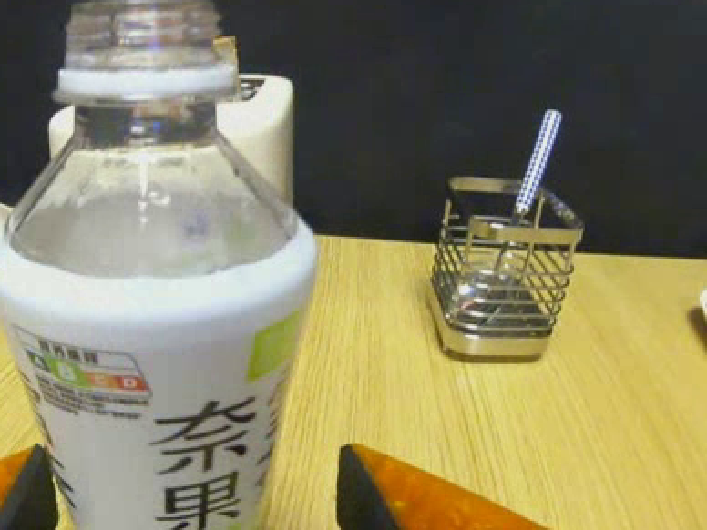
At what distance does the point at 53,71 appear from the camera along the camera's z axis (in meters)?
0.50

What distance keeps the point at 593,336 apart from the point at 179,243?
1.182 feet

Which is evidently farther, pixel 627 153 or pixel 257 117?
pixel 627 153

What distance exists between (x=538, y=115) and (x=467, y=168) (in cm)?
8.3

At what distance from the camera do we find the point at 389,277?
0.44 meters

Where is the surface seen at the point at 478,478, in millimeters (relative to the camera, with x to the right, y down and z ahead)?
(63, 112, 259)

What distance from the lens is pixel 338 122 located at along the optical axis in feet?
1.63

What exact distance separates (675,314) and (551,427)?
0.660 ft

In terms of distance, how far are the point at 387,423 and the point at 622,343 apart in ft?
0.61

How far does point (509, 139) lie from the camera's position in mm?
496

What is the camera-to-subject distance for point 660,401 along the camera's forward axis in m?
0.32

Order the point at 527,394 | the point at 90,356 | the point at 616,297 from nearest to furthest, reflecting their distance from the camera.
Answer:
the point at 90,356 → the point at 527,394 → the point at 616,297

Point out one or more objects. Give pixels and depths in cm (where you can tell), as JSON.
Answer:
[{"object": "bottle", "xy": [148, 343], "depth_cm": 7.8}, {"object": "wire holder", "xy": [502, 285]}]

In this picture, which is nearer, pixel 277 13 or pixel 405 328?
pixel 405 328

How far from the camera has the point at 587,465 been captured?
266 mm

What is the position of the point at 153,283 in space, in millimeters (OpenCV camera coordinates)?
(-27, 3, 78)

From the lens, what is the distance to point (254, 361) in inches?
3.54

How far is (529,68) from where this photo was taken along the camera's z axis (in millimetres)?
466
